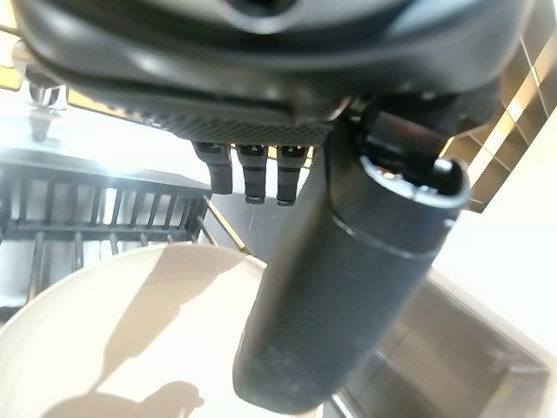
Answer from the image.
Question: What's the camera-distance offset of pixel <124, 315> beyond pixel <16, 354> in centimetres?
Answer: Approx. 3.2 cm.

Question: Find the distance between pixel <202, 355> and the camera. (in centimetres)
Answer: Approx. 17.2 cm.

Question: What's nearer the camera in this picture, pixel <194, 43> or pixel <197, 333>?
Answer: Pixel <194, 43>.

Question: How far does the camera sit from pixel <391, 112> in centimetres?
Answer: Approx. 5.1 cm.

